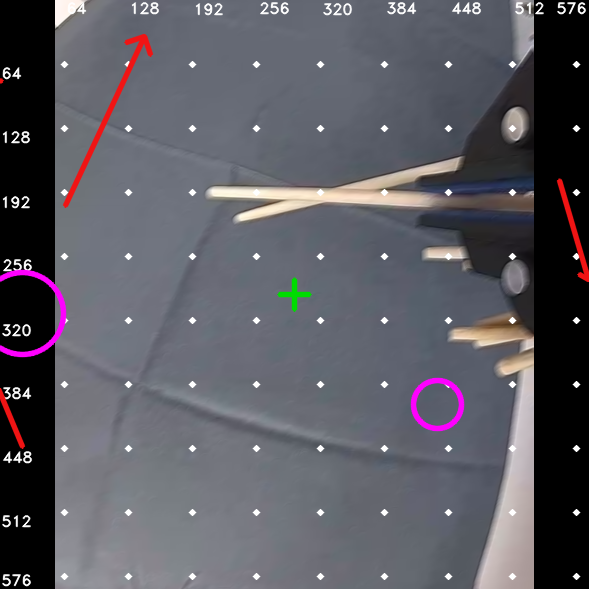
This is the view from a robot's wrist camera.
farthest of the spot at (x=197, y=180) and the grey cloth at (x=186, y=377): spot at (x=197, y=180)
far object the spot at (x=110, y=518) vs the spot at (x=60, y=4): spot at (x=60, y=4)
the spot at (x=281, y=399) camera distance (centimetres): 31.6
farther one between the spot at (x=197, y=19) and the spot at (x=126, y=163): spot at (x=197, y=19)
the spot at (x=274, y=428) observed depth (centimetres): 30.8
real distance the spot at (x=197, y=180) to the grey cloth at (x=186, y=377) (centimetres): 17.1
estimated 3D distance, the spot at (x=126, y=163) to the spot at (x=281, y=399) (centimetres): 24.7
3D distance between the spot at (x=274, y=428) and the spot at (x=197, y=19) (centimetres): 46.1
